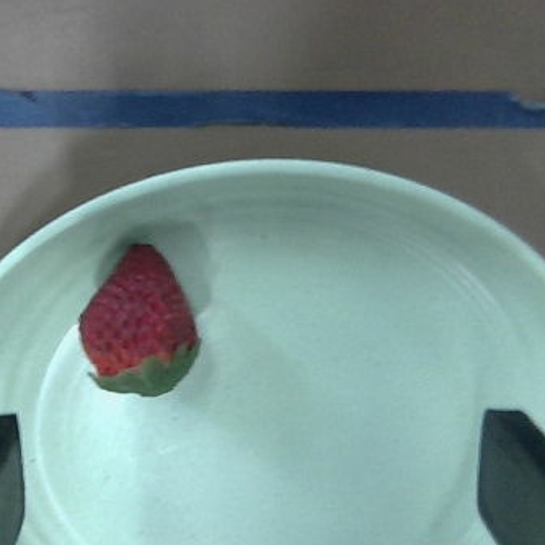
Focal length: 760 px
**With the strawberry @ 139,336 as the goal, is the required motion of the plate @ 288,495 to the left or to the right in the image?
(a) right
(b) left**
(b) left

**Looking at the picture, is the strawberry @ 139,336 down or up from the plate @ 288,495? Just say which.
(a) up
(b) down**
(a) up

**do the fingertips undershoot the plate @ 288,495 when the gripper goes 40 millimetres forward?
(a) Yes
(b) No**
(a) Yes

